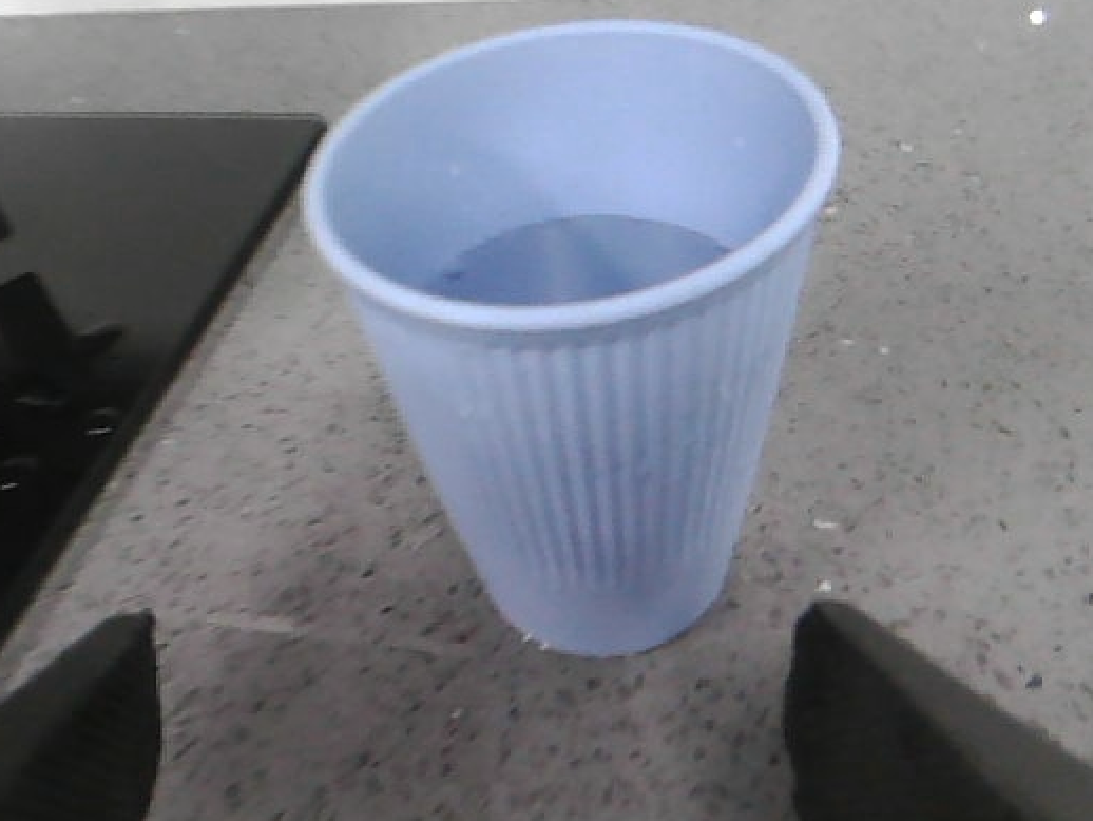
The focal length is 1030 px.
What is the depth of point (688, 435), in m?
0.158
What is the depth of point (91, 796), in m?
0.089
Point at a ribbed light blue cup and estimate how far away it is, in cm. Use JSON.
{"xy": [587, 433], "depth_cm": 15.3}
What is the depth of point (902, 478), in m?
0.240
